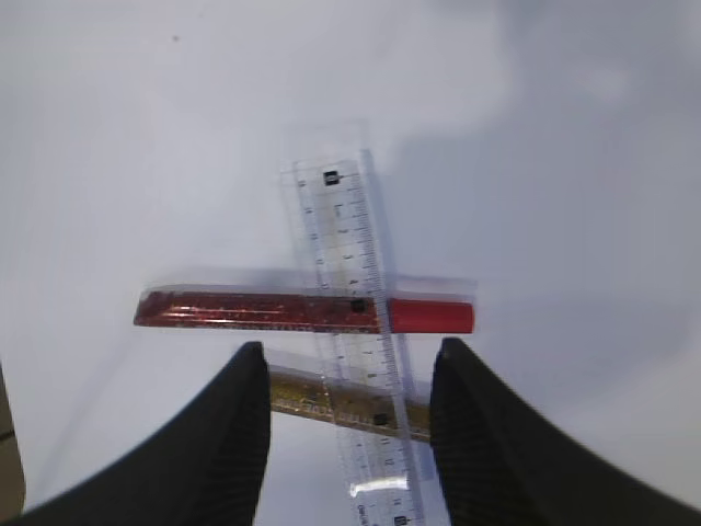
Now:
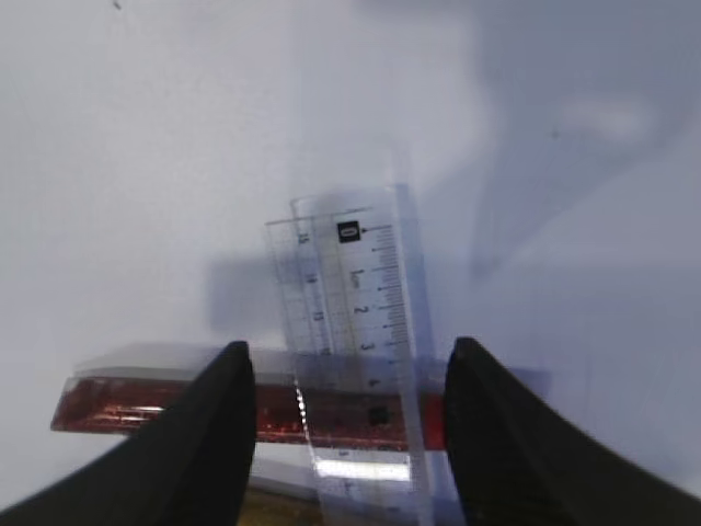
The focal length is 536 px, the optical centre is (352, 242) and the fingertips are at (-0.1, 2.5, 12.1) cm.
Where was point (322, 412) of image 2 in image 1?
[320, 306]
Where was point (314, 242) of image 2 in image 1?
[309, 186]
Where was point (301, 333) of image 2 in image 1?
[303, 248]
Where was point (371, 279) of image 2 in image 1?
[348, 210]
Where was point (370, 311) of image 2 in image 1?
[348, 232]
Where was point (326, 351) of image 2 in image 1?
[321, 260]
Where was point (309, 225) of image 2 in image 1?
[305, 174]
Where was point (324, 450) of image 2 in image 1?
[322, 334]
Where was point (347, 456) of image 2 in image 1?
[338, 336]
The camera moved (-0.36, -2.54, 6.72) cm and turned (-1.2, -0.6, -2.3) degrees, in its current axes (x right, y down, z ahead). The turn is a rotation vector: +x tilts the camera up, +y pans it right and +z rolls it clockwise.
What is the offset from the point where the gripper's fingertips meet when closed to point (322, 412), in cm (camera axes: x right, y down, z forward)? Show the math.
Match in image 1: (320, 306)
Lens distortion: small
Corrected for the turn = (320, 306) rotated by (1.2, 0.6, 2.3) degrees = (323, 293)
Disparity in y = 293 − 412 = -119 px
Pixels from centre = 293 − 242 = 51 px
Depth = (focal length × move down − pixels from centre × move ahead) ÷ disparity = (536 × (-2.54) − 51 × 6.72) ÷ (-119) = (-1361.44 − 342.72) ÷ (-119) = -1704.16 ÷ (-119) = 14.3 cm
Right of the camera = (x − centre x) × depth ÷ focal length = (322 − 352) × 14.3 ÷ 536 = -0.8 cm
Down from the camera = (y − centre y) × depth ÷ focal length = (412 − 242) × 14.3 ÷ 536 = 4.5 cm
From the fingertips = (right, down, depth) − fingertips = (-0.8, 4.5, 14.3) − (-0.1, 2.5, 12.1) = (-0.7, 2.0, 2.2) cm
Is that point where the fingertips would close? no
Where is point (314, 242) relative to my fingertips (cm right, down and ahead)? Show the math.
Match in image 1: (309, 186)
Lens distortion: small
Corrected for the turn = (309, 186) rotated by (1.2, 0.6, 2.3) degrees = (317, 173)
Disparity in y = 173 − 242 = -69 px
Pixels from centre = 173 − 242 = -69 px
Depth = (focal length × move down − pixels from centre × move ahead) ÷ disparity = (536 × (-2.54) − (-69) × 6.72) ÷ (-69) = (-1361.44 − (-463.68)) ÷ (-69) = -897.76 ÷ (-69) = 13.0 cm
Right of the camera = (x − centre x) × depth ÷ focal length = (314 − 352) × 13.0 ÷ 536 = -0.9 cm
Down from the camera = (y − centre y) × depth ÷ focal length = (242 − 242) × 13.0 ÷ 536 = 0.0 cm
From the fingertips = (right, down, depth) − fingertips = (-0.9, 0.0, 13.0) − (-0.1, 2.5, 12.1) = (-0.8, -2.5, 0.9) cm
Is that point where the fingertips would close? no
